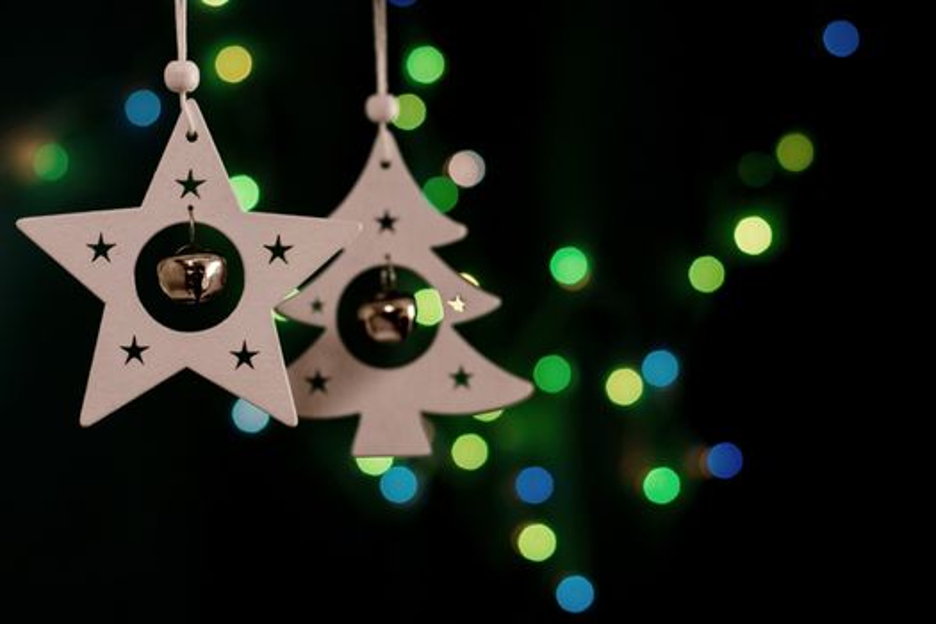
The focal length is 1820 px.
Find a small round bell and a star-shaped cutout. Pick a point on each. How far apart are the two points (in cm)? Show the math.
Small round bell: pixel (193, 271), depth ≈ 39.1 cm
Star-shaped cutout: pixel (168, 339), depth ≈ 40.0 cm
Difference in the image plane ≈ 1.6 cm
Depth difference = 40.0 − 39.1 = 0.9 cm
Distance = √(difference in the image plane² + depth difference²) = √(1.6² + 0.9²) = 1.8 cm
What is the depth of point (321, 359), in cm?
43.2
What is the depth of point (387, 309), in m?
0.42
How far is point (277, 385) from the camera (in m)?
0.40
